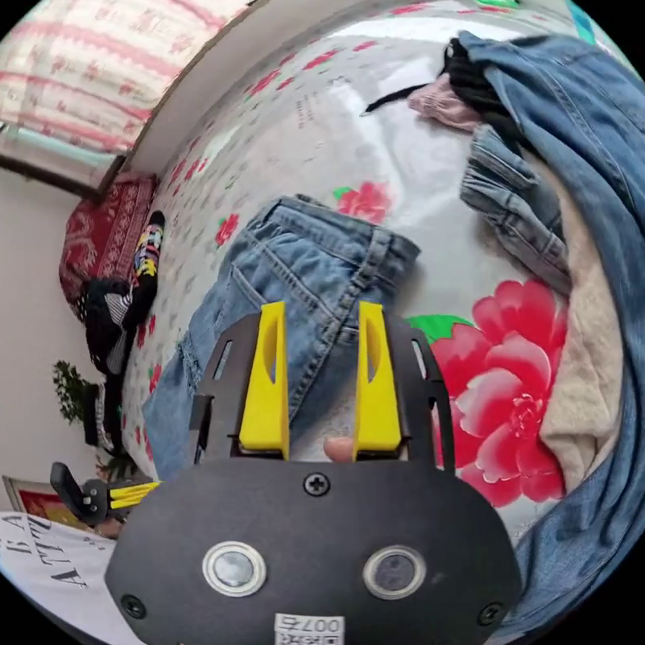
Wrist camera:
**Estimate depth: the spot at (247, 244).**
33 centimetres

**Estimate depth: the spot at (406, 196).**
25 centimetres

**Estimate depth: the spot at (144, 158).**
121 centimetres

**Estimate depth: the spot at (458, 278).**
21 centimetres

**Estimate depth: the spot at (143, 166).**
128 centimetres

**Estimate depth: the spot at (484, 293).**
19 centimetres

